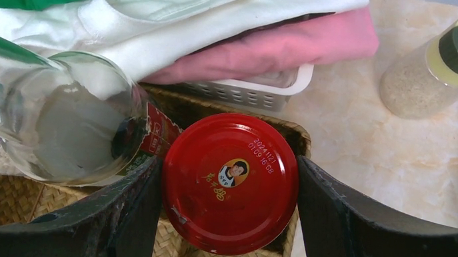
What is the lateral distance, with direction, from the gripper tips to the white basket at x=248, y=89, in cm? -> right: 1.1
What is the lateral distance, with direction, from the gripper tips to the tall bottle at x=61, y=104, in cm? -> left: 6.4
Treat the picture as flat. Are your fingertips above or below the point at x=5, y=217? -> above
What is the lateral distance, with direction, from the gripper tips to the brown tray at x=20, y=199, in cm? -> left: 20.5
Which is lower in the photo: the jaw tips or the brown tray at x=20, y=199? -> the brown tray at x=20, y=199
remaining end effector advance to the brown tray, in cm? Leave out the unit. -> 4.0
